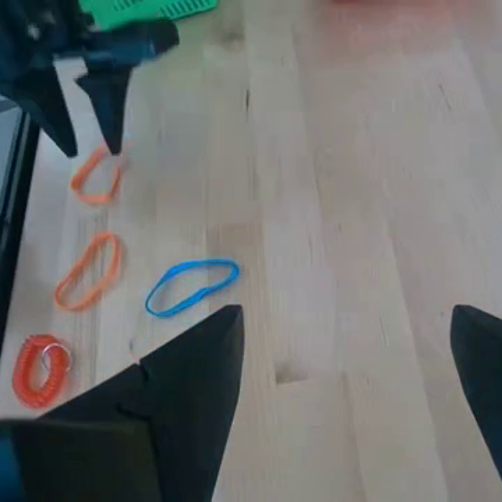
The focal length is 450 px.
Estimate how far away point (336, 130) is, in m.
0.37
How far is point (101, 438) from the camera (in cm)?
4.7
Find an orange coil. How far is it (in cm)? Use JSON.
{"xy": [35, 398], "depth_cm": 33.7}
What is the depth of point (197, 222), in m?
0.37
